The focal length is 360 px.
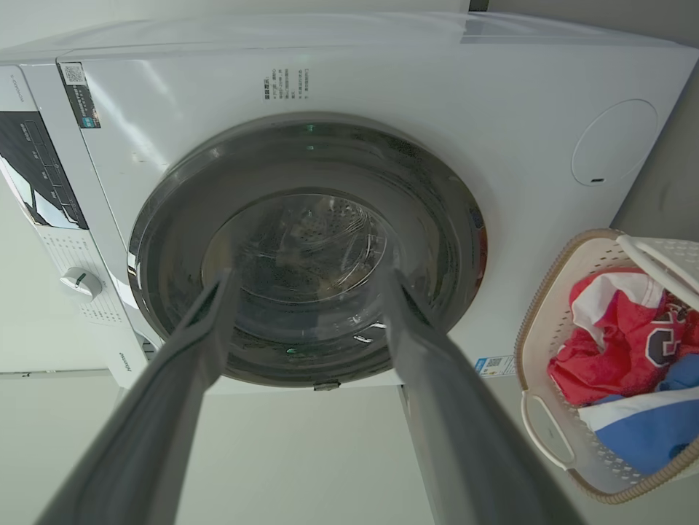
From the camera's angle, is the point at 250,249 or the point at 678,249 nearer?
the point at 678,249

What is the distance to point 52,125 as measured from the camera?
34.5cm

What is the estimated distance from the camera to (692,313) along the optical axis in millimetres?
460

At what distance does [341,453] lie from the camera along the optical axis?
1.301 meters

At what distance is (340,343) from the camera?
0.642 meters

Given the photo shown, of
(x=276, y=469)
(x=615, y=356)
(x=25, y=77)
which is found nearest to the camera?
(x=25, y=77)

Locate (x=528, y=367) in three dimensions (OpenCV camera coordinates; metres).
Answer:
(0.278, 0.165, 0.604)

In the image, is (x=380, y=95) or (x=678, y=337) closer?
(x=380, y=95)

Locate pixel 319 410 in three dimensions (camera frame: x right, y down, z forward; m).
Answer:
(-0.125, 0.587, 1.431)

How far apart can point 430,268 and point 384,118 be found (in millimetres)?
217

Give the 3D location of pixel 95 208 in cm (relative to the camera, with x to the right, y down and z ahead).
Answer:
(-32.0, -6.8, 41.4)

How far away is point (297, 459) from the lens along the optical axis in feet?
4.160

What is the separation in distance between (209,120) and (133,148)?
94 mm

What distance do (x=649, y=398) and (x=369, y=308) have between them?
368 millimetres

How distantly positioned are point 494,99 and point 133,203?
441mm

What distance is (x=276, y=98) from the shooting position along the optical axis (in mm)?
370

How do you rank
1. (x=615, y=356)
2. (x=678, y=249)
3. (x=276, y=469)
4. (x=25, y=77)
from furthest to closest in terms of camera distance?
(x=276, y=469), (x=615, y=356), (x=678, y=249), (x=25, y=77)

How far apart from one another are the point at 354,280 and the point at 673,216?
44.0 cm

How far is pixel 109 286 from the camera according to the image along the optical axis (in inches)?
19.80

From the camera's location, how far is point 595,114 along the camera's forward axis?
0.455m

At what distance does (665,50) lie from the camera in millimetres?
424

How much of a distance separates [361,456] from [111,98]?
1.325 meters

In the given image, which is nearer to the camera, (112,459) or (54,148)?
(112,459)
